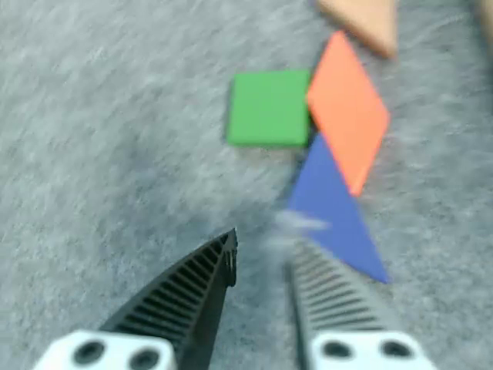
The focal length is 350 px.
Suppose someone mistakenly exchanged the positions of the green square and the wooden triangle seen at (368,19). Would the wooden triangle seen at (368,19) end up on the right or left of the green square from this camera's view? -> left
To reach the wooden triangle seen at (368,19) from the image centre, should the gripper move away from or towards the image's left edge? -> away from
